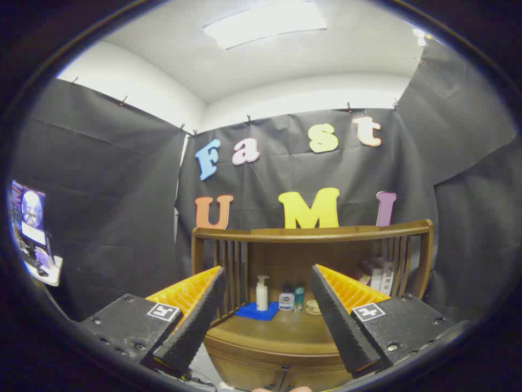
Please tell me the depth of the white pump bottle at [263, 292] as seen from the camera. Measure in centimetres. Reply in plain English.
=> From where the picture was taken, the white pump bottle at [263, 292] is about 56.4 cm away.
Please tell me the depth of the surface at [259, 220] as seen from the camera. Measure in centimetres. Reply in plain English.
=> From where the picture was taken, the surface at [259, 220] is about 99.8 cm away.
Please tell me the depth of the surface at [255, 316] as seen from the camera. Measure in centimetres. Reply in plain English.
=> From where the picture was taken, the surface at [255, 316] is about 48.4 cm away.
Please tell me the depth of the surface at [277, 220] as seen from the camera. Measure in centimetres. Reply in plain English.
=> From where the picture was taken, the surface at [277, 220] is about 95.2 cm away.
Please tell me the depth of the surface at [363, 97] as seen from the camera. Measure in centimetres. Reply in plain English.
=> From where the picture was taken, the surface at [363, 97] is about 117.1 cm away.
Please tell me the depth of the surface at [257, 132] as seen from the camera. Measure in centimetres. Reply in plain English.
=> From where the picture was taken, the surface at [257, 132] is about 117.7 cm away.
